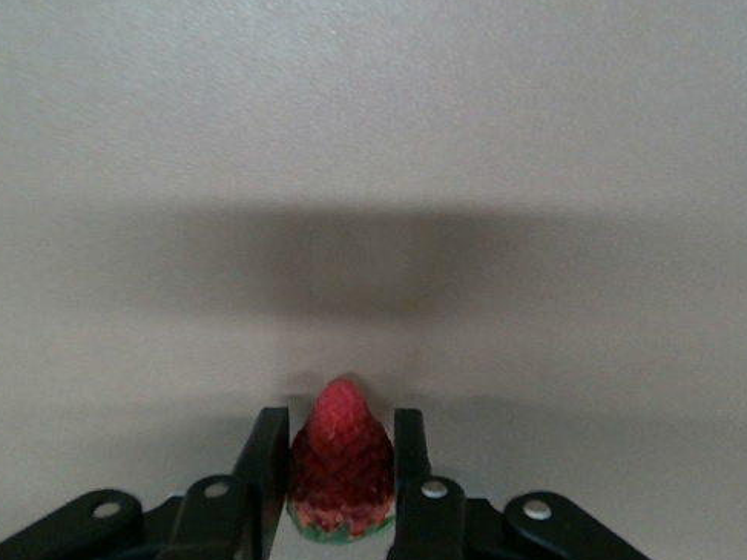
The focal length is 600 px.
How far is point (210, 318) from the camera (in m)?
0.163
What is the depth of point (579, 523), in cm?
10.5
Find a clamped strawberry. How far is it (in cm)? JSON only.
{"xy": [338, 467], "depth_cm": 14.7}
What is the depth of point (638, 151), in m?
0.160
